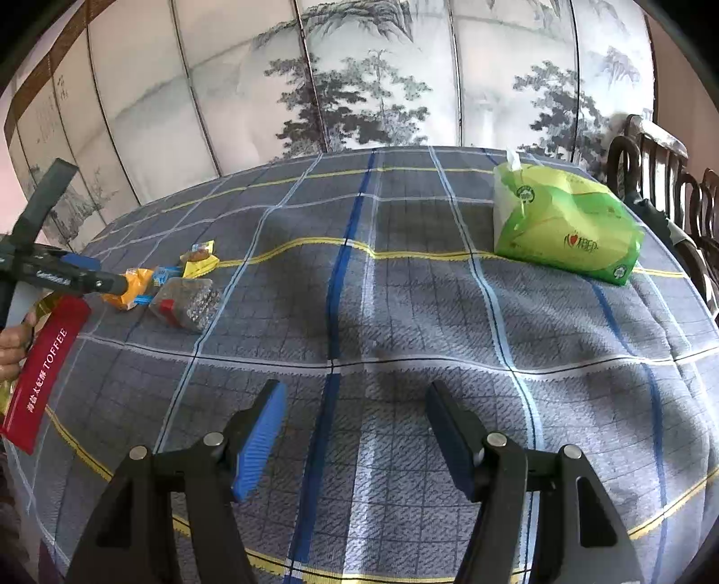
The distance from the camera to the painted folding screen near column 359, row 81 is 66.5 cm.
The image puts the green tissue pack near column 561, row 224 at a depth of 15.0 cm.
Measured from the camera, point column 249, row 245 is 26.0 cm away.
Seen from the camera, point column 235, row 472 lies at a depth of 6.1 cm.
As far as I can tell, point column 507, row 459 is 6.1 cm from the camera.
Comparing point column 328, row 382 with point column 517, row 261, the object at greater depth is point column 517, row 261.
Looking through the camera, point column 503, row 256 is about 19.3 cm away.
